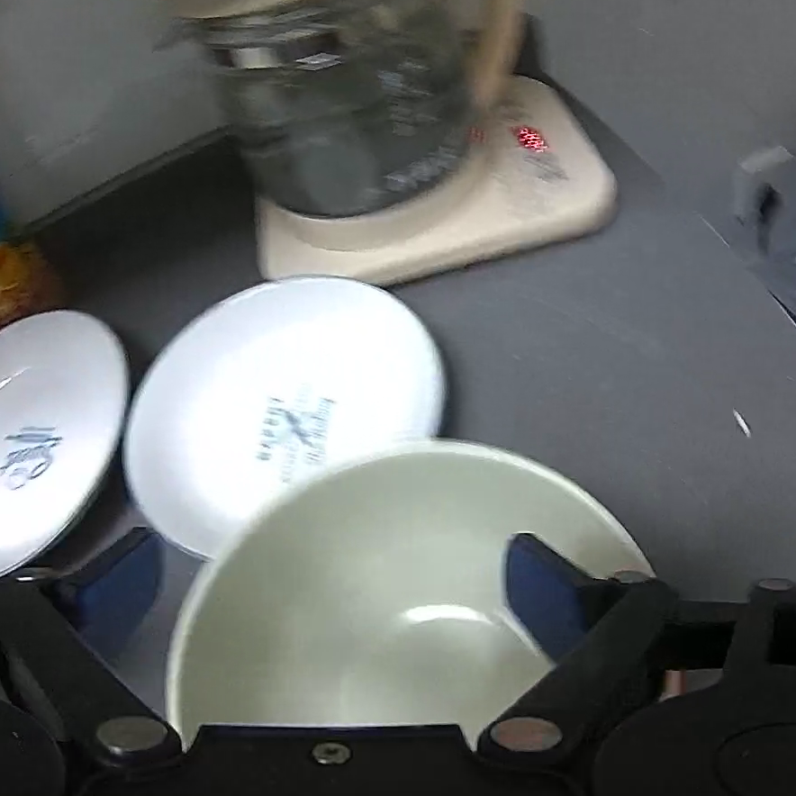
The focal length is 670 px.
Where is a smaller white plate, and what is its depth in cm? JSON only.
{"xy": [285, 407], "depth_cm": 37.4}
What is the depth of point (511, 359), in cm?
35.4
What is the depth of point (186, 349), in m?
0.390
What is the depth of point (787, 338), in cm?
30.7
